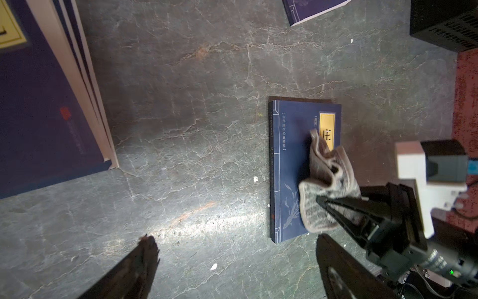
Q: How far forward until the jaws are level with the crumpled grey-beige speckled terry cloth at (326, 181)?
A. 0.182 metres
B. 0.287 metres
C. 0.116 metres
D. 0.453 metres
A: C
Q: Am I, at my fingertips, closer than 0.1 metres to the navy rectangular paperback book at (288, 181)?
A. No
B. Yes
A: A
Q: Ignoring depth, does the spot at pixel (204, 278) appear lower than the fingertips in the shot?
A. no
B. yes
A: B
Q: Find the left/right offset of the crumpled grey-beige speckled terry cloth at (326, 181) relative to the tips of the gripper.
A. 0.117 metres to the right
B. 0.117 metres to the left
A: A
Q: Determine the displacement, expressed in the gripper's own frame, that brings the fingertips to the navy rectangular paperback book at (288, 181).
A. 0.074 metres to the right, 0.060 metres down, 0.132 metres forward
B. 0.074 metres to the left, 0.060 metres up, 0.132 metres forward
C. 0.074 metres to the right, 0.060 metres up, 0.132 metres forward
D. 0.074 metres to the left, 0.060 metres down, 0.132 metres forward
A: A
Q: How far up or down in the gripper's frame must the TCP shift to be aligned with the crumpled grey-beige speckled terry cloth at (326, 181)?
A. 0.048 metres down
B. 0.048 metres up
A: A
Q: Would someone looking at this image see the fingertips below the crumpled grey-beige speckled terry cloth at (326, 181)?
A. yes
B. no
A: A
